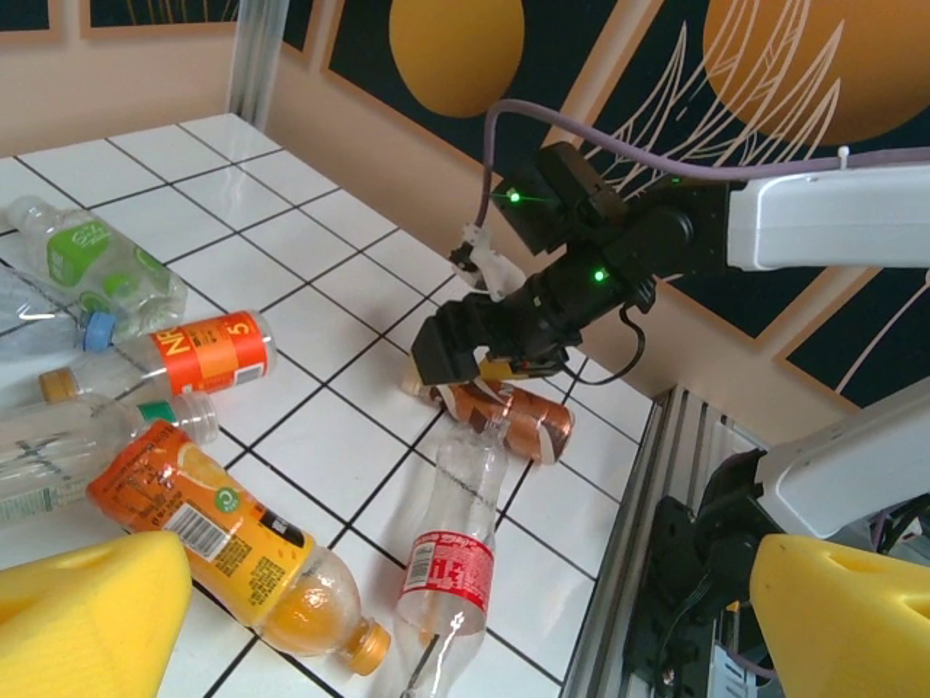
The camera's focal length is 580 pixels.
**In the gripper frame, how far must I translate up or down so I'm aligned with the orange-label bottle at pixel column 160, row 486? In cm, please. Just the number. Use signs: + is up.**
-13.8

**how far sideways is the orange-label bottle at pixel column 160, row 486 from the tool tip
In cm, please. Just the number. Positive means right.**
-17.2

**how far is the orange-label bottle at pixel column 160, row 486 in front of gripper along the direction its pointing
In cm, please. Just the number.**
18.4

